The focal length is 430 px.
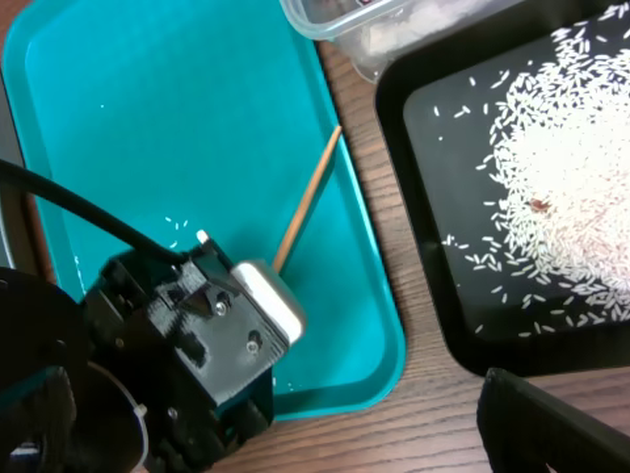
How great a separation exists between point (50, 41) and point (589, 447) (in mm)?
486

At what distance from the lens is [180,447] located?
203 millimetres

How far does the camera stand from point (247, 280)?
0.576ft

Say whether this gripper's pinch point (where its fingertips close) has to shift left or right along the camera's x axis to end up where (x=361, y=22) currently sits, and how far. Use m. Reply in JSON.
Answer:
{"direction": "right", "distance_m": 0.030}

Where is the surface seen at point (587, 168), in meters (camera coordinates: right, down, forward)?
(0.151, -0.038, 0.251)

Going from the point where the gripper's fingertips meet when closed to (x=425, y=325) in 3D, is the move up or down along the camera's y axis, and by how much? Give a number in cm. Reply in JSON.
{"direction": "down", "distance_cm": 2.4}

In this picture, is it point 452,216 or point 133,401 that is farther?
point 452,216

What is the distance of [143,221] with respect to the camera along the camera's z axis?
35.9cm

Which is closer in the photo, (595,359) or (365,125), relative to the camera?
(595,359)

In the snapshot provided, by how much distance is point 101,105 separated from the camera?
368mm

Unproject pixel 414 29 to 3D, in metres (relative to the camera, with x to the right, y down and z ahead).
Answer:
(0.056, -0.118, 0.247)

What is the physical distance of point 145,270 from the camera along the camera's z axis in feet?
0.69

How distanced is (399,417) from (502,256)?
129 millimetres

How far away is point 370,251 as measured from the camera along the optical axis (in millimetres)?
283

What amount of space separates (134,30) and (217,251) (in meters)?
0.28

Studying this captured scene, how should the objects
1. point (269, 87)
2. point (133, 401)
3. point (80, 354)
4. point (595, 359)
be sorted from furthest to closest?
1. point (269, 87)
2. point (595, 359)
3. point (133, 401)
4. point (80, 354)

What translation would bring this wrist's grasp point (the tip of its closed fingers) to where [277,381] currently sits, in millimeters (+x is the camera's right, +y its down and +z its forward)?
(-20, 77, 233)

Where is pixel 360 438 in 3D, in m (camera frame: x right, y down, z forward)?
(0.032, 0.145, 0.311)

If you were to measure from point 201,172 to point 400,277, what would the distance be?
174 millimetres

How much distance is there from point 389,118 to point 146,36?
0.22 m

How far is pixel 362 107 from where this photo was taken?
0.962 feet

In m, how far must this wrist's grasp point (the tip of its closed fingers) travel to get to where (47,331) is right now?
0.07

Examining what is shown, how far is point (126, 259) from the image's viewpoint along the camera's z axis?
20.8cm

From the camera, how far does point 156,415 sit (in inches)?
7.43

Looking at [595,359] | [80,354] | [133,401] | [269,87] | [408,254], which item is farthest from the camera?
[269,87]

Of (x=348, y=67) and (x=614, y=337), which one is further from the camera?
(x=348, y=67)

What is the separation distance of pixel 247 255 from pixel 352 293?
0.09 metres
